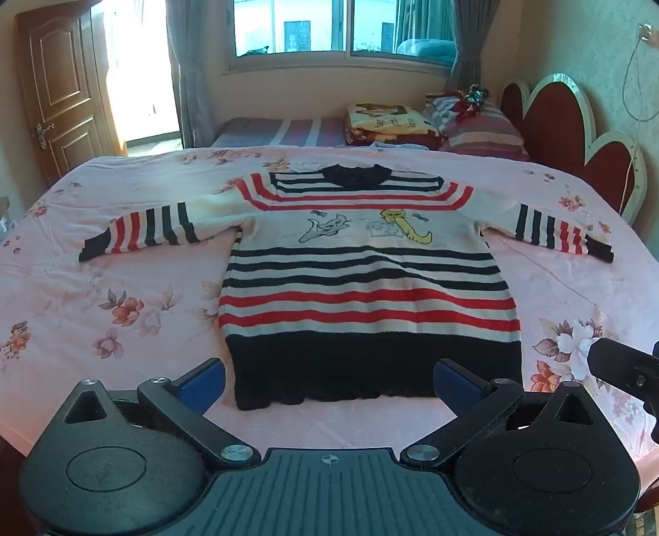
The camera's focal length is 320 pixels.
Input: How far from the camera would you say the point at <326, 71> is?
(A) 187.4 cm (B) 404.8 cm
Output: A
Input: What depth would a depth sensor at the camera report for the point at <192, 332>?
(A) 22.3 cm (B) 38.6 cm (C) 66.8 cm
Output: B
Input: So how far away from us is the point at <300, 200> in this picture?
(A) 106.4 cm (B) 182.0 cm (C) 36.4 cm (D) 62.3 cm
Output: D
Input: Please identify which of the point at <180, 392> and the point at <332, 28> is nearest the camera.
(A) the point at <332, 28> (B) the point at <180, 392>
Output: B
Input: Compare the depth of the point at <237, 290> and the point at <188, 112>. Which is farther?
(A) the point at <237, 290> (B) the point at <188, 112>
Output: B
